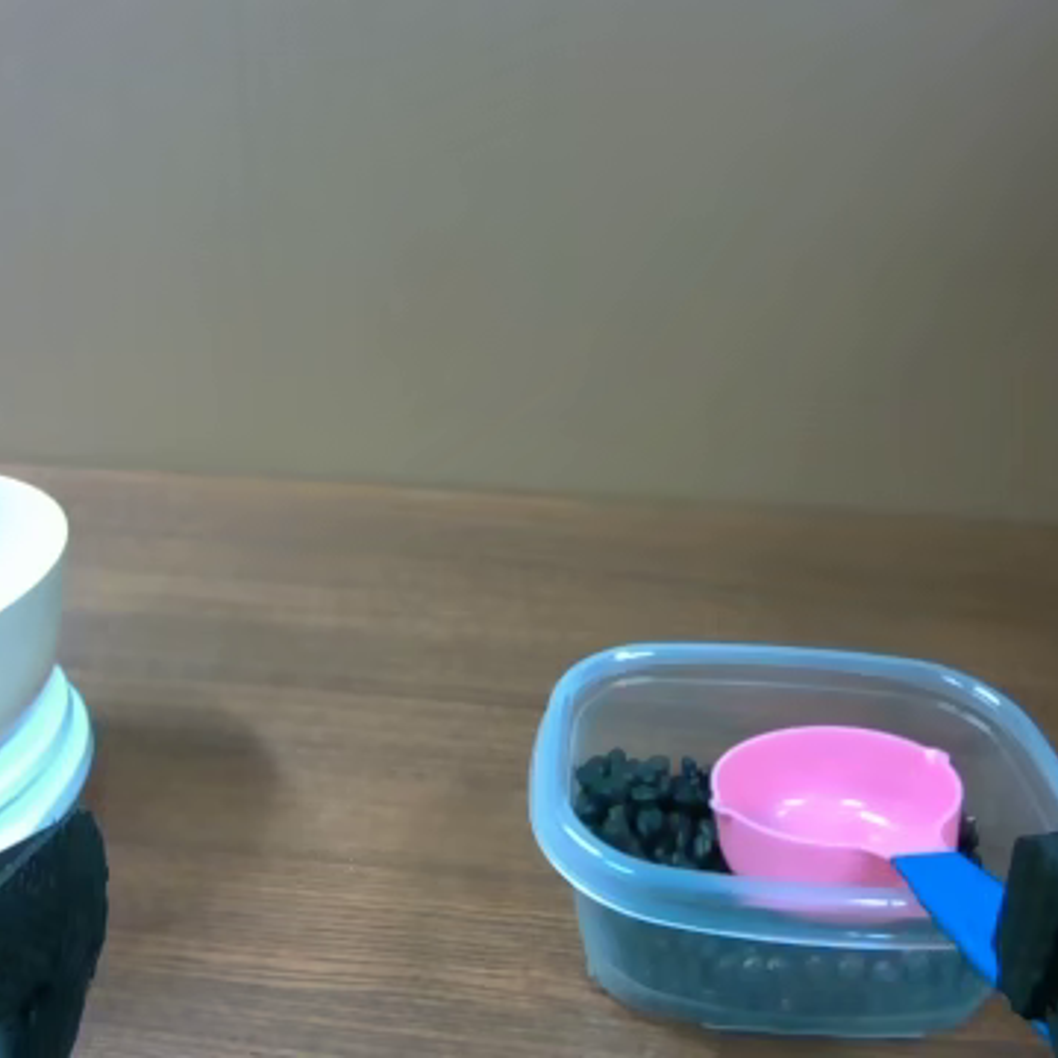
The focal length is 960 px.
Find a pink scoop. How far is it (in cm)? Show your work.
Location: (836, 797)
Edge pixels: (713, 797), (960, 813)
Size in the image = sqrt((960 - 713)^2 + (813 - 797)^2) = 248 px
True size: about 7.3 cm
Depth = focal length * true size / size in the image = 960 * 7.3 / 248 = 28.3 cm
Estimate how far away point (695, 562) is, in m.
0.560
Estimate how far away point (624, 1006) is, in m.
0.292
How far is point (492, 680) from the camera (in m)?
0.445
